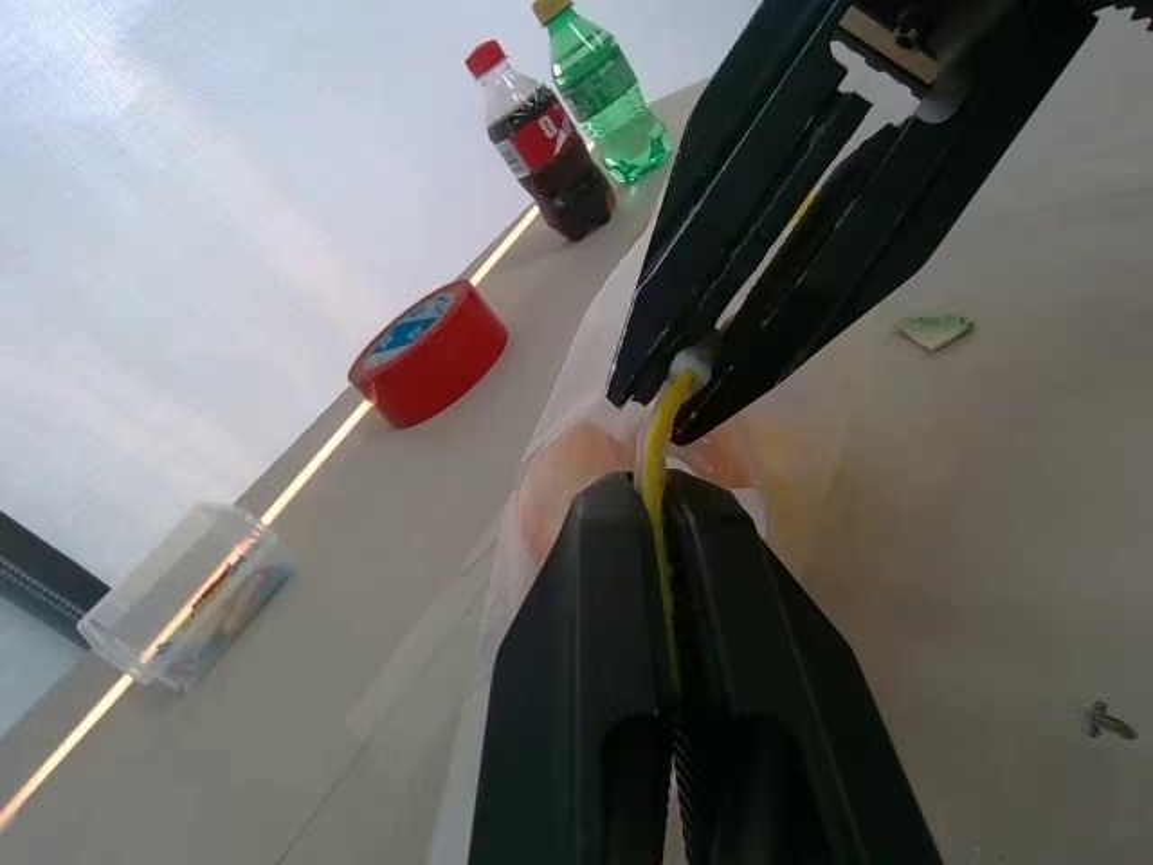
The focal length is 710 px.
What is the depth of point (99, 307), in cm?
69.5
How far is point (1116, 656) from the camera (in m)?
0.14
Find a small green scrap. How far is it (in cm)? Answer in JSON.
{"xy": [935, 328], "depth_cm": 24.7}
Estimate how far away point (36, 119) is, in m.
0.65
